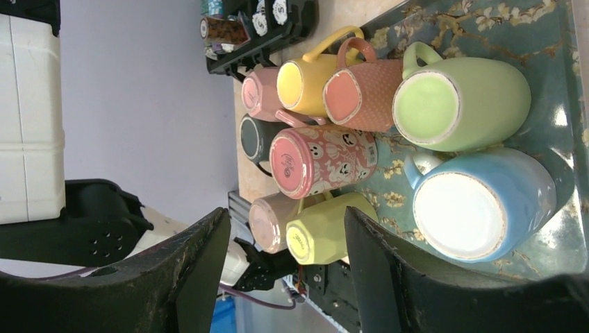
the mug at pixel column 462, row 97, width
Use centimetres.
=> About 7.3 centimetres.
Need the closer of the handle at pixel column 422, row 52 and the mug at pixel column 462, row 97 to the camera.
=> The mug.
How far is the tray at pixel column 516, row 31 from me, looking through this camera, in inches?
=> About 10.1 inches.
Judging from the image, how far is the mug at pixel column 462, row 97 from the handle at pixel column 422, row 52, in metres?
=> About 0.111 metres.
